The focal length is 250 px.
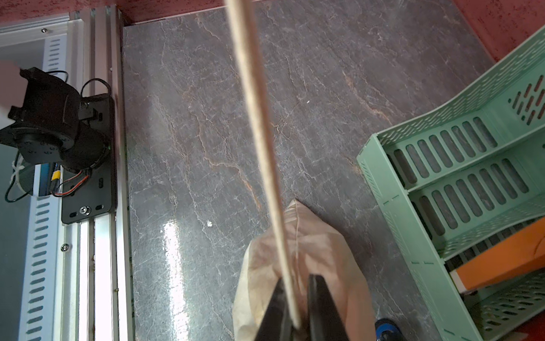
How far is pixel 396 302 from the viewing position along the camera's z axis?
353 millimetres

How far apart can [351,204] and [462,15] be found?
484mm

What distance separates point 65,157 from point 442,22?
70.8 cm

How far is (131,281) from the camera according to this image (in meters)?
0.394

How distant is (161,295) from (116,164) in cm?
20.2

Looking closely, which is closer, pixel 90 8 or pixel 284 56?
pixel 284 56

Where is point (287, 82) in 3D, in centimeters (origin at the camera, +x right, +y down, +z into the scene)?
(3.0, -15.5, 46.5)

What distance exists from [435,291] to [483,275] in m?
0.090

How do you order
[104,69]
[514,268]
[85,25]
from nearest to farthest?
[514,268] < [104,69] < [85,25]

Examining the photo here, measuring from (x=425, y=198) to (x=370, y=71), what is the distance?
238 mm

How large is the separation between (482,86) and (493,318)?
0.892ft

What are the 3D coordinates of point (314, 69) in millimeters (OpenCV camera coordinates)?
(82, -181, 470)

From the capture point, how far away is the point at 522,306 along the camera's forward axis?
0.285 meters

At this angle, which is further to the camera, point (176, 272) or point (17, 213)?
point (17, 213)

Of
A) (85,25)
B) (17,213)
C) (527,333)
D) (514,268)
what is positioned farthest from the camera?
(85,25)

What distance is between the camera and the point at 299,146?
0.427 meters

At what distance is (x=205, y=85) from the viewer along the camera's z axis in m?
0.472

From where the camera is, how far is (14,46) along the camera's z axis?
51.6cm

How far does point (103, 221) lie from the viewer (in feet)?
1.349

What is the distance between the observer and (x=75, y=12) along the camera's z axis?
53.7 centimetres

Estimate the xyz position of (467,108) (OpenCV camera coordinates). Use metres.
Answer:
(0.327, -0.096, 0.387)

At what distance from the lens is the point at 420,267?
1.078 feet

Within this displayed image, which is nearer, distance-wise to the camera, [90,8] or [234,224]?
[234,224]
